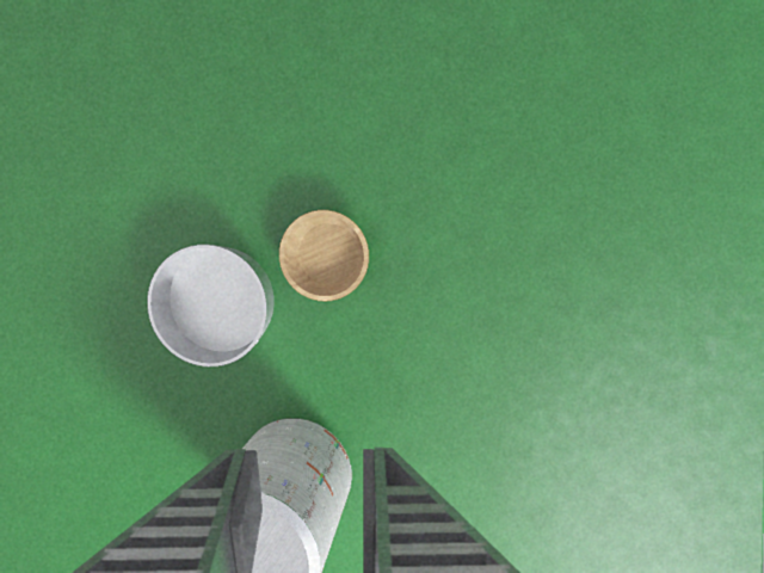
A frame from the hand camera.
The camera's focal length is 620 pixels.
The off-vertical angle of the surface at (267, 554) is 90°.
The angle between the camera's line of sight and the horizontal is 80°.
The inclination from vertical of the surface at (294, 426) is 0°.
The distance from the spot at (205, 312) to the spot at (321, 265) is 81 mm.
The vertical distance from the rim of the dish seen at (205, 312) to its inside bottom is 21 mm.
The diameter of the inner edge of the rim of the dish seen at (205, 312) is 70 mm.
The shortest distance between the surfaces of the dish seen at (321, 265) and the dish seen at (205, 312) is 13 mm.
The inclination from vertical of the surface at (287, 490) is 0°.
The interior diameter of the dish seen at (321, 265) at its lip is 49 mm.
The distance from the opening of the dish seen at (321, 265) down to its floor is 15 mm.
